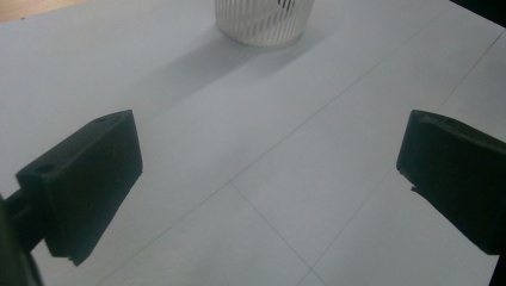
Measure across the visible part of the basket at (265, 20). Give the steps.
True size ≈ 11.1 cm
Opposite edges: (216, 23), (306, 23)
Apparent size = 306 - 216 = 90 px
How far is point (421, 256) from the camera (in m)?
0.21
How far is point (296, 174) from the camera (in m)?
0.23
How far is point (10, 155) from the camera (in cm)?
20.4
